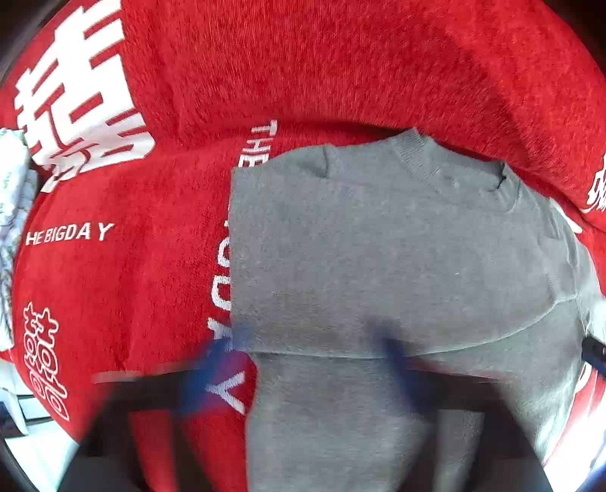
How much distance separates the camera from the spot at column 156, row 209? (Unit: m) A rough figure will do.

About 0.24 meters.

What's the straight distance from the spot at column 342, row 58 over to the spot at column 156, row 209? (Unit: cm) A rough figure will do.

About 27 centimeters.

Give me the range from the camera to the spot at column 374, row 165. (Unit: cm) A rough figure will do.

Roughly 22 centimeters.

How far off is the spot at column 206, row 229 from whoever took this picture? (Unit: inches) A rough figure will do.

Close to 9 inches.

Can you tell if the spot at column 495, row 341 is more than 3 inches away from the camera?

yes

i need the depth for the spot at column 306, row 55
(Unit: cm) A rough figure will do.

That's 17 centimeters.

